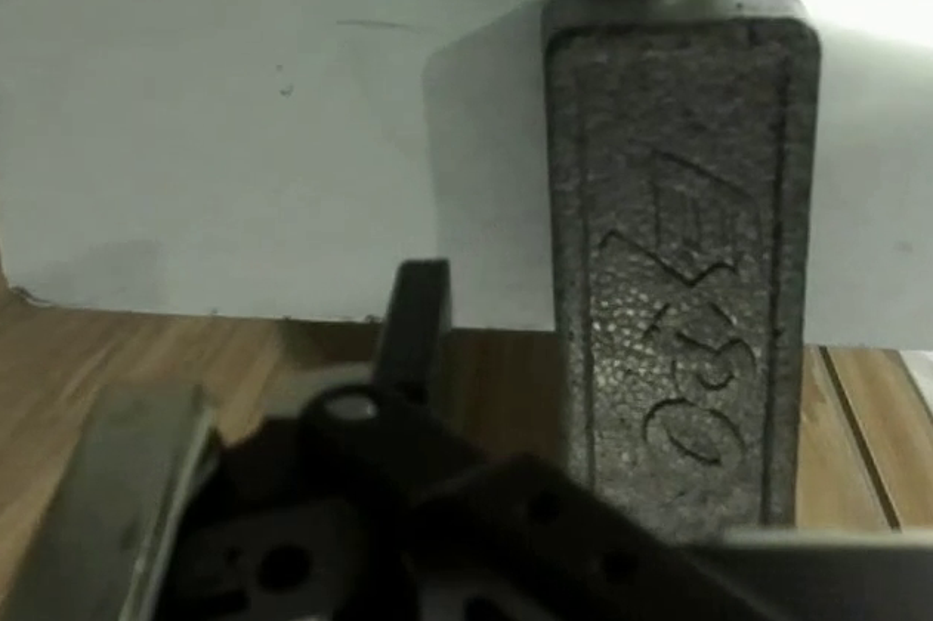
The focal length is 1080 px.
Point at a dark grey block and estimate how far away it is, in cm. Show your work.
Position in the image: (679, 67)
Opposite edges: (555, 267), (805, 263)
Apparent size = √((805 − 555)² + (267 − 263)²) = 250 px
Real size ≈ 4.7 cm
Distance = focal length × real size ÷ apparent size = 1080 × 4.7 ÷ 250 = 20.3 cm
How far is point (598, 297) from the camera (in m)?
0.210
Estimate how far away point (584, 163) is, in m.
0.201
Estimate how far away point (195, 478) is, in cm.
10.2
